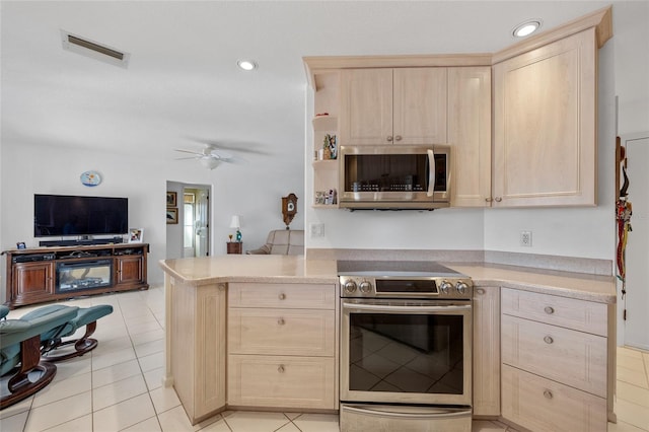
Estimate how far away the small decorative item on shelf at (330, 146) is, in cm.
204.3
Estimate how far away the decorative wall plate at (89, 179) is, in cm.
433.2
